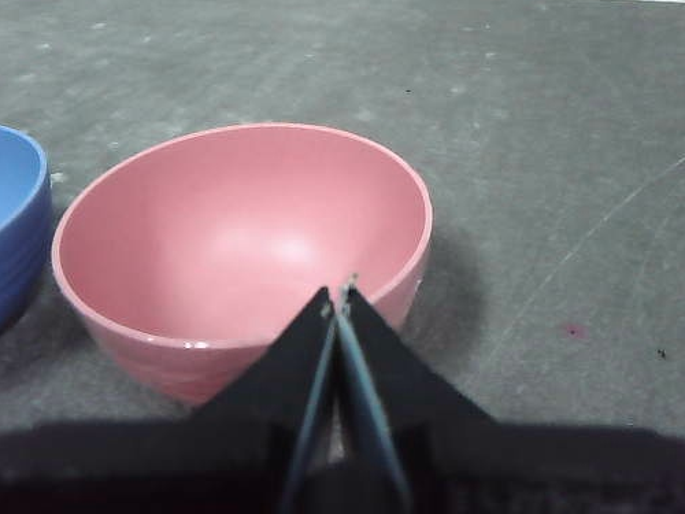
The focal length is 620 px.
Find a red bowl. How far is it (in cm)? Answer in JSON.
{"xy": [196, 247], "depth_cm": 31.1}
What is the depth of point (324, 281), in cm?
31.0
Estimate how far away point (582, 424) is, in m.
0.25
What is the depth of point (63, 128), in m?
0.48
